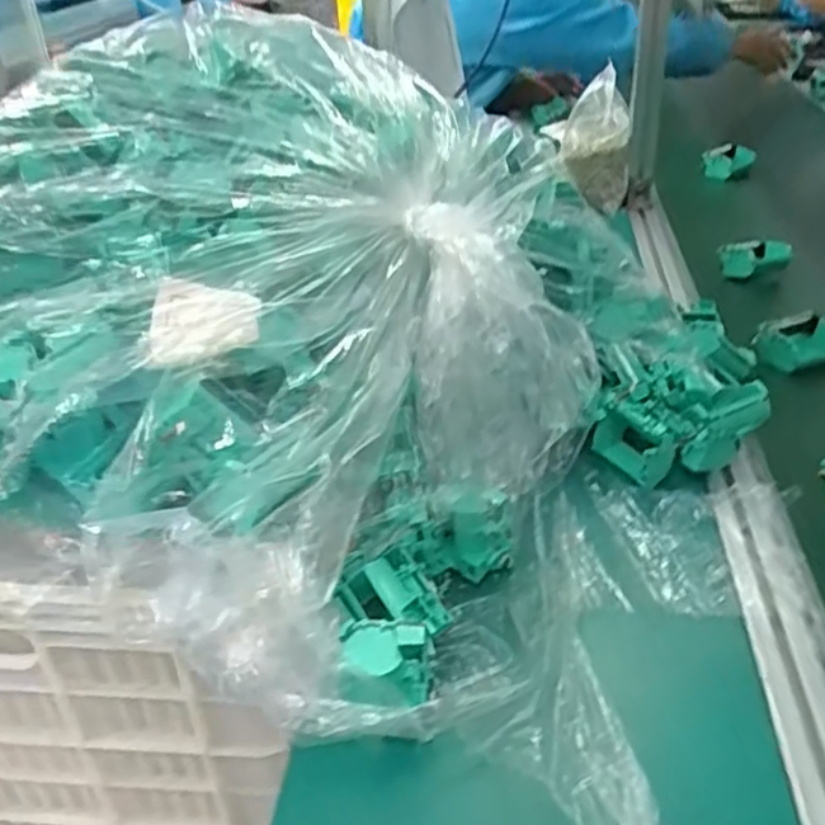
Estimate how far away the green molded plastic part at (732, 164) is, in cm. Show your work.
Endpoints: (701, 159), (756, 159)
Physical size ≈ 9.7 cm
Apparent size = 756 - 701 = 55 px
Focal length ≈ 810 px
Depth = focal length · physical size / apparent size = 810 · 9.7 / 55 = 142.9 cm
